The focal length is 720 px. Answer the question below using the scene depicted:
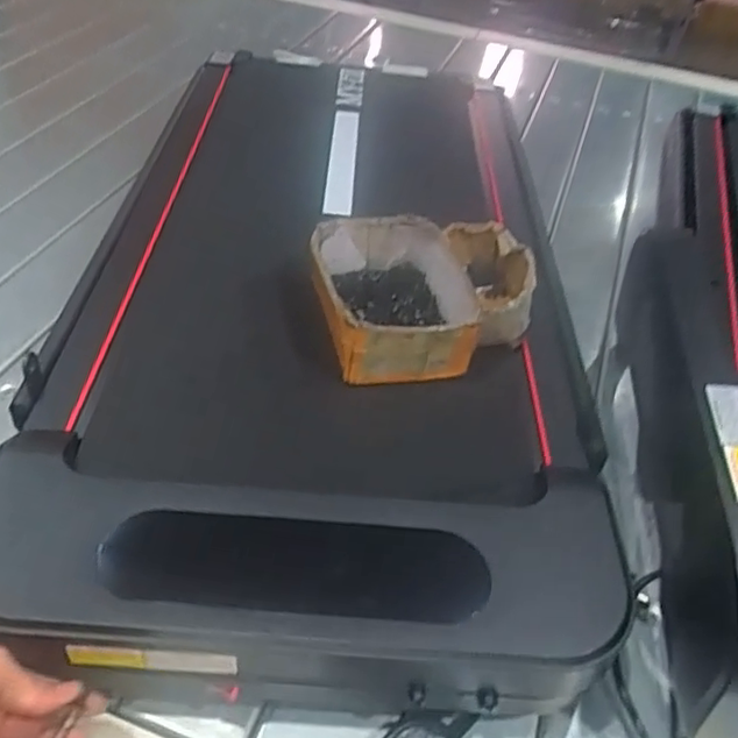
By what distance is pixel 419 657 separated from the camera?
47.5cm

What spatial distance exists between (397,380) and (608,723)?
33.7cm

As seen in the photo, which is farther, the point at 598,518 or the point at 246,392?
the point at 246,392

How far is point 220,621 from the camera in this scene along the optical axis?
1.550 ft

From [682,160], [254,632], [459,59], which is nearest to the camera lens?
[254,632]

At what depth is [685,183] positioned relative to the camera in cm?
117.3

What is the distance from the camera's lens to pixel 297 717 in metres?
0.540

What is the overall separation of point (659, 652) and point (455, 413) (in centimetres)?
26.7

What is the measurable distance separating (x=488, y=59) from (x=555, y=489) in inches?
62.75

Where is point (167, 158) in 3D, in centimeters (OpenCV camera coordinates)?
(-33.3, -34.7, 119.0)

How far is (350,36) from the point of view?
1709 mm

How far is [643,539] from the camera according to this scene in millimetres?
692

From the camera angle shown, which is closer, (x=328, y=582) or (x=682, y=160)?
(x=328, y=582)

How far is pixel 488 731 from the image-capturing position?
0.545 m

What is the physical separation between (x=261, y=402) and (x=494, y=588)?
0.900ft

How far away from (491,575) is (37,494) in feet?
1.093

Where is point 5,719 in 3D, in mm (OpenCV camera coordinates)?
(-236, 228, 469)

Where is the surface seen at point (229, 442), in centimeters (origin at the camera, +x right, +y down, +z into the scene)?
(-12.5, 6.6, 64.9)

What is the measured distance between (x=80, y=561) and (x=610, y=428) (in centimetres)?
58.0

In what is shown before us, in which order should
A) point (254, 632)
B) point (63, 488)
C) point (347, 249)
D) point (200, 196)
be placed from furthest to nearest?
point (200, 196), point (347, 249), point (63, 488), point (254, 632)

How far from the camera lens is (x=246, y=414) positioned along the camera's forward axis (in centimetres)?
65.9

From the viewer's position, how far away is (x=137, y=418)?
631 mm

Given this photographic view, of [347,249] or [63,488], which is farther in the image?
[347,249]
